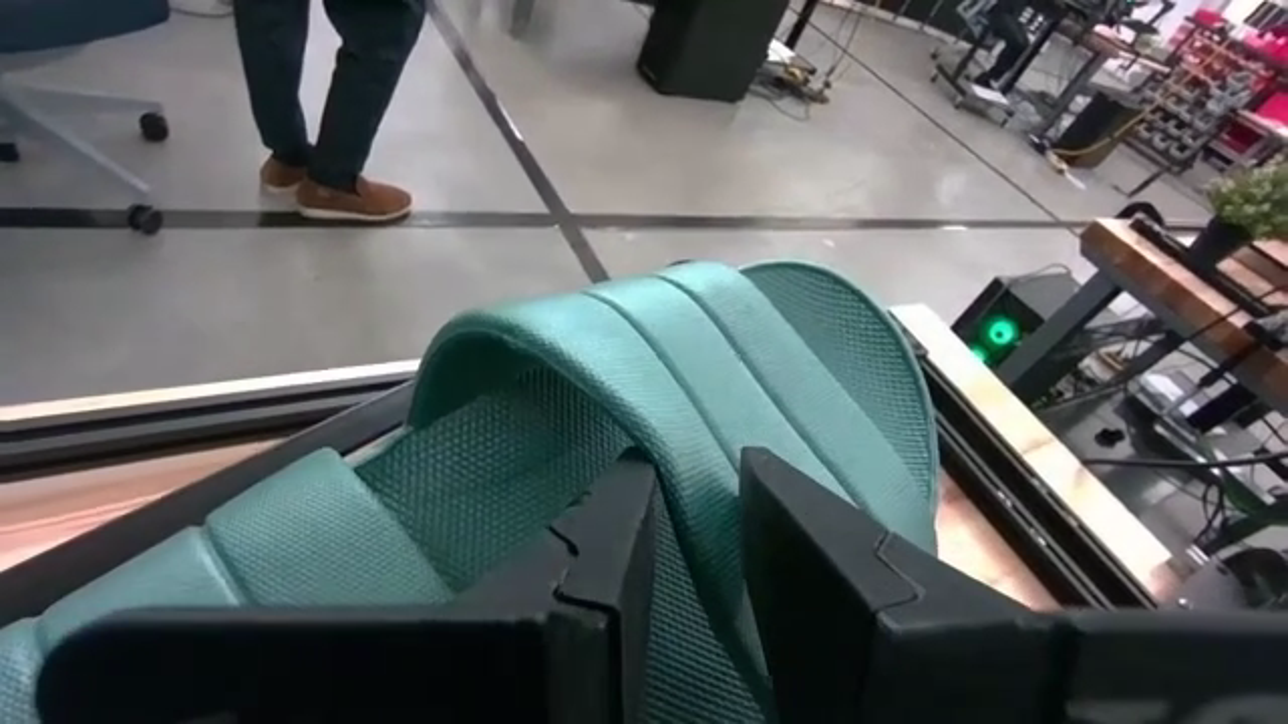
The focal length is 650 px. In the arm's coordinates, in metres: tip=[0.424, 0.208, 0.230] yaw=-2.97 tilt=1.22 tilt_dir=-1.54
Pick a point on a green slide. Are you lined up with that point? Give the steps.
Green slide: at (699, 360)
Going straight down, the gripper lands at: (708, 481)
Error right in the image ≈ -0.003 m
Error up in the image ≈ 0.024 m
Image right, in the arm's axes = (cos(yaw), sin(yaw)) = (cos(-2.97), sin(-2.97)) = (-0.985, -0.171)
Image up, in the arm's axes = (-sin(yaw), cos(yaw)) = (0.171, -0.985)
Move = error right * image right + error up * image up = -0.003 * (-0.985, -0.171) + 0.024 * (0.171, -0.985) = (0.007, -0.023) m
Goal = tip + move = (0.424, 0.208) + (0.007, -0.023) = (0.431, 0.185) m
Distance to move = sqrt(0.007^2 + (-0.023)^2) = 0.024 m
Lined up (within 0.02 m)? 0.024 >= 0.02, so no
